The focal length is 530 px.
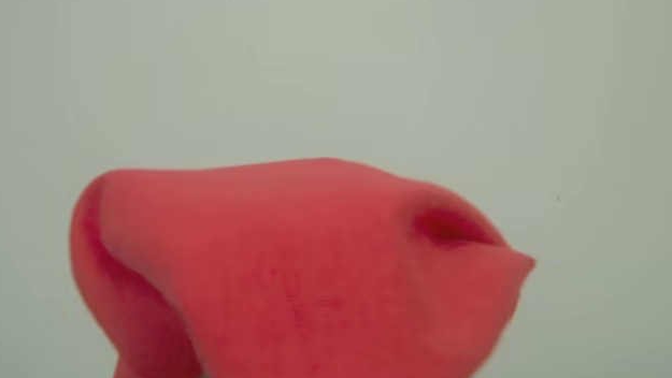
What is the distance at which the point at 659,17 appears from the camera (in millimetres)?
730

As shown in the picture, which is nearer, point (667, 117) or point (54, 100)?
point (54, 100)

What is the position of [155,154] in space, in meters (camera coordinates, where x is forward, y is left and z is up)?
(0.678, 0.233, 0.046)

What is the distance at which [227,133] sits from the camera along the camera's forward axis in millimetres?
686

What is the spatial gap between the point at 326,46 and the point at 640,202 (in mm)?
467

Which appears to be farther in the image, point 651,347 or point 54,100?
point 651,347

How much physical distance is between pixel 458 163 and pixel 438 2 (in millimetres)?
195

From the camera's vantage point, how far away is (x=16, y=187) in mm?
660

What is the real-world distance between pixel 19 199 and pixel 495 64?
0.632 metres

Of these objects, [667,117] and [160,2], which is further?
[667,117]

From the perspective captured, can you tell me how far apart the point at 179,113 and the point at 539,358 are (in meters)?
0.604

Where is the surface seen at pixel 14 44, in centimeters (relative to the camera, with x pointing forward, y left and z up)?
(64.1, 39.4, 18.0)

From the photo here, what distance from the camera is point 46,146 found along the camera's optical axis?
66.0cm

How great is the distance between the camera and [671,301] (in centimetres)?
78.7

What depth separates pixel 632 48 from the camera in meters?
0.734

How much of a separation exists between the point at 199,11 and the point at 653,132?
23.54 inches

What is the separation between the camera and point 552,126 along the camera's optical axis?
2.406 feet

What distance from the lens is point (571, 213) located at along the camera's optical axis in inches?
29.50

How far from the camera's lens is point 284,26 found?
67.6 cm

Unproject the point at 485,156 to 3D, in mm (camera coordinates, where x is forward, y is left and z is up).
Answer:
(727, -190, 39)

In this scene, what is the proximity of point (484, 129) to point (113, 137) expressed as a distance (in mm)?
474
